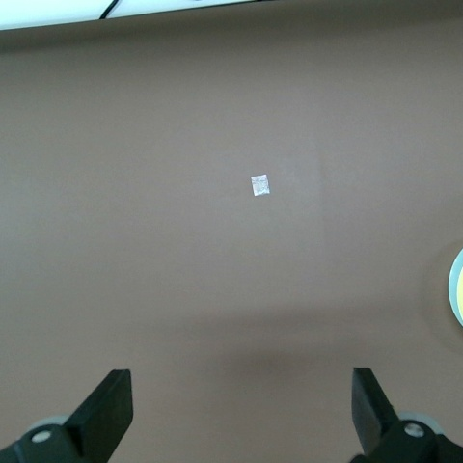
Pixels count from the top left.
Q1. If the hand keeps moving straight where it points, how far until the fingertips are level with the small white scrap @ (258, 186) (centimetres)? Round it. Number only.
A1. 41

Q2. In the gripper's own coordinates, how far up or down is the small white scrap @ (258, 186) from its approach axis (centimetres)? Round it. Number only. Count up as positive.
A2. 10

